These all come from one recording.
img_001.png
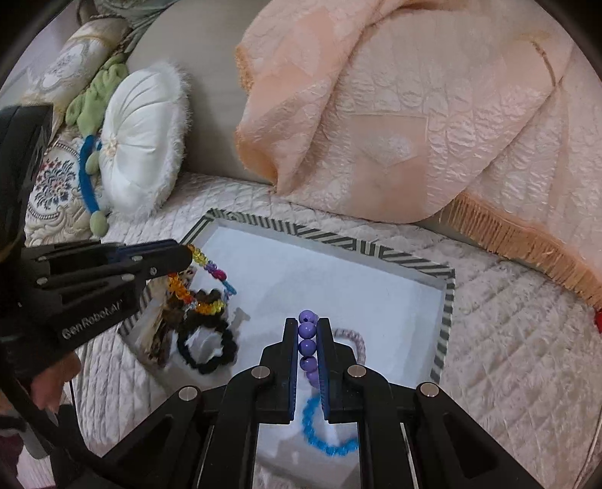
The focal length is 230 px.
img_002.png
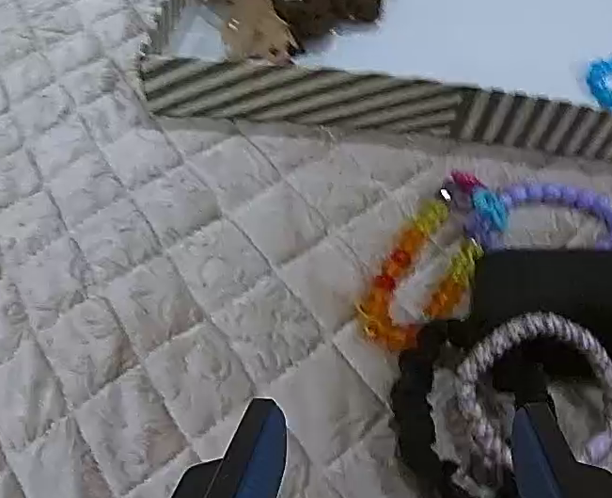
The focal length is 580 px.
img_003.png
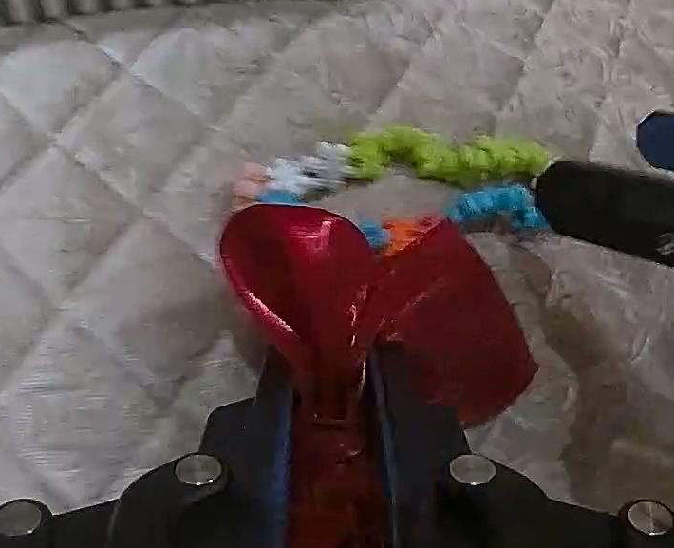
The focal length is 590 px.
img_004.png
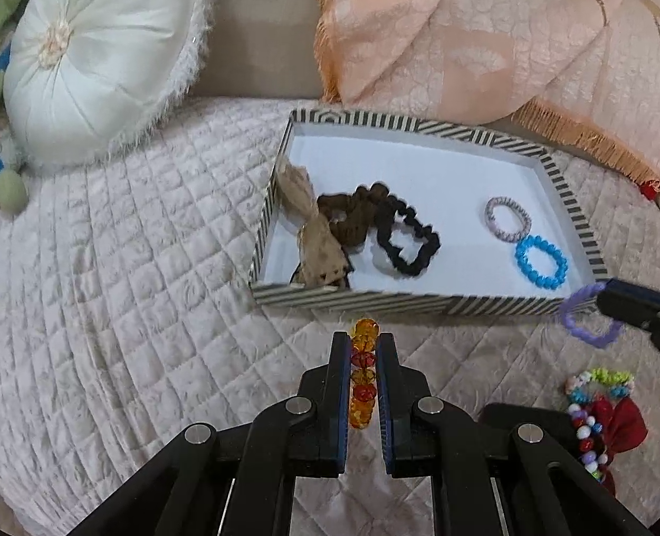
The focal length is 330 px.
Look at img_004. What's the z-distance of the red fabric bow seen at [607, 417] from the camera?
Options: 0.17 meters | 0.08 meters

0.17 meters

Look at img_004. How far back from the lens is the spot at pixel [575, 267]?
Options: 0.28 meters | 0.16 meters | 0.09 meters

0.28 meters

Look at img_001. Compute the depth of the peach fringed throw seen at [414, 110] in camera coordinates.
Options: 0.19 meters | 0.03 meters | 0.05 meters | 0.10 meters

0.19 meters

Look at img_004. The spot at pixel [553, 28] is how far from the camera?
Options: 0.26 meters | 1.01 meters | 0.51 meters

0.26 meters

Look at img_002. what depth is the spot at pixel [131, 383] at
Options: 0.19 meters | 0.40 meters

0.19 meters

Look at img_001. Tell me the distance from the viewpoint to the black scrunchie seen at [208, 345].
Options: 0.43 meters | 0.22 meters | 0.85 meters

0.22 meters

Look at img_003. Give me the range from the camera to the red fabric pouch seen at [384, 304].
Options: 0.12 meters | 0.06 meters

0.12 meters

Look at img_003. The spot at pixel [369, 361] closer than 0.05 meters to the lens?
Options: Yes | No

No

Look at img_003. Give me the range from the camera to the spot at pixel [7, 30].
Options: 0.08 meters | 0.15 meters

0.15 meters

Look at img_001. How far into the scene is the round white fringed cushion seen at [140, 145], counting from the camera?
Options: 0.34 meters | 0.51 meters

0.34 meters

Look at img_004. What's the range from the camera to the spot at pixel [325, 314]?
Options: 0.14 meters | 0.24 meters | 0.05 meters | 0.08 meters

0.24 meters

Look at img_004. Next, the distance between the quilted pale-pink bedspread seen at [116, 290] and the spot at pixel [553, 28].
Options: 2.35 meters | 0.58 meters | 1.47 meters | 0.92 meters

0.58 meters

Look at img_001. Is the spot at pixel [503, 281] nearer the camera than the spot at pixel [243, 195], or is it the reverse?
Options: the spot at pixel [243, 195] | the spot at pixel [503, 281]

the spot at pixel [503, 281]

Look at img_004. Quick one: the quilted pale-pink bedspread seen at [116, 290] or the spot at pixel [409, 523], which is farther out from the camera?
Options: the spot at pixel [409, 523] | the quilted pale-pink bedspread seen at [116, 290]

the quilted pale-pink bedspread seen at [116, 290]

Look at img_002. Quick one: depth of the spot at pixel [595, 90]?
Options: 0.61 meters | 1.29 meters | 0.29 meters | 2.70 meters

0.29 meters

